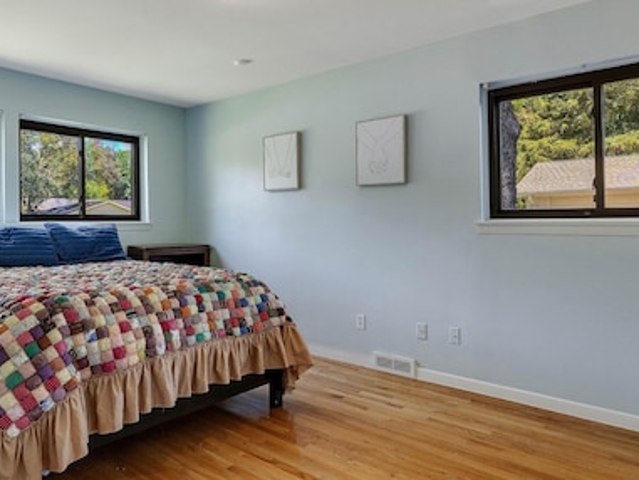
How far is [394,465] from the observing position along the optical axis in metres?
2.30

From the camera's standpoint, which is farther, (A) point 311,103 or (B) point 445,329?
(A) point 311,103

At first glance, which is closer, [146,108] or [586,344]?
[586,344]

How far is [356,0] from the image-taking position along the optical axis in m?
2.72

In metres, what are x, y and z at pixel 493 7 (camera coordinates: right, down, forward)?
(0.98, -1.33, 2.90)

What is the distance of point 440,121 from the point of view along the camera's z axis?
3420 mm

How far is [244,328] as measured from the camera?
107 inches

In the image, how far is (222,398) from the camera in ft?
8.82

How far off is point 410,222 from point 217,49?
5.97 feet

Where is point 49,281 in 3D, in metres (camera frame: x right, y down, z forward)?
(-1.49, 0.23, 2.60)

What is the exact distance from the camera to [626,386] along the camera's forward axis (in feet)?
9.29

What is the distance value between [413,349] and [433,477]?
141cm

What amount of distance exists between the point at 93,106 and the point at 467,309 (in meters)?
3.49

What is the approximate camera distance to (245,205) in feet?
15.1

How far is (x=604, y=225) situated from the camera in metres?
2.87

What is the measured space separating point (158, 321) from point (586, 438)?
221cm

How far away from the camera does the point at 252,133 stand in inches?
177

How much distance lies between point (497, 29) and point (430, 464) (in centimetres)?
255

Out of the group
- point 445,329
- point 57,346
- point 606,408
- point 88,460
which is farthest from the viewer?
point 445,329

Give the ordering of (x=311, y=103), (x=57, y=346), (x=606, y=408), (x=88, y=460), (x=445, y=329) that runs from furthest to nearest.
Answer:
(x=311, y=103) > (x=445, y=329) > (x=606, y=408) > (x=88, y=460) > (x=57, y=346)

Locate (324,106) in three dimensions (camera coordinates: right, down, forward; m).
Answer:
(0.03, -1.08, 4.00)

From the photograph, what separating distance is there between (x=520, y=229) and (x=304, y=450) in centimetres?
182

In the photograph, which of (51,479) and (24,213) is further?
(24,213)
